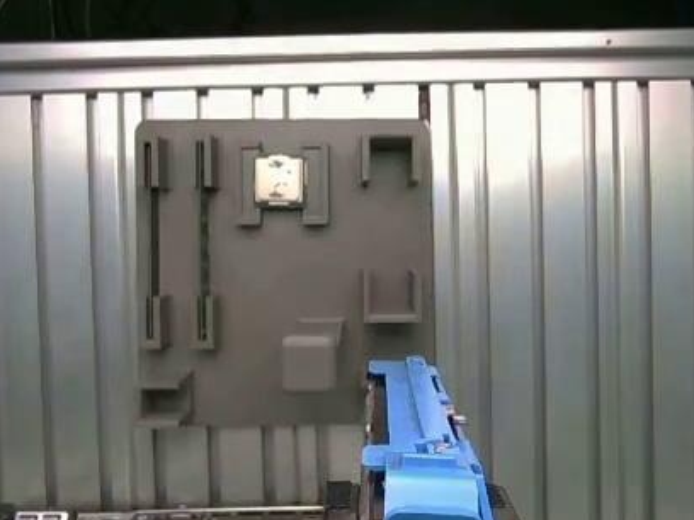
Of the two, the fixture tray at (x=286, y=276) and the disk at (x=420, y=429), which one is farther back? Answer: Between the fixture tray at (x=286, y=276) and the disk at (x=420, y=429), the one lying at greater depth is the fixture tray.
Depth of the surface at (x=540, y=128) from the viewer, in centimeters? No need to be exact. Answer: The surface at (x=540, y=128) is at a depth of 48 cm.
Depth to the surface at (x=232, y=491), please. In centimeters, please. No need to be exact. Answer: In this image, the depth of the surface at (x=232, y=491) is roughly 49 cm.
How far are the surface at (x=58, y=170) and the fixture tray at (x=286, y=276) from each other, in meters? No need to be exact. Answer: The straight-line distance between the surface at (x=58, y=170) and the fixture tray at (x=286, y=276) is 0.18 m.
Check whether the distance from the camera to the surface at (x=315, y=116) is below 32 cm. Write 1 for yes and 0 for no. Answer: 0
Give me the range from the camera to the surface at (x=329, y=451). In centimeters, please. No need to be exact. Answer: The distance from the camera to the surface at (x=329, y=451) is 49 cm.
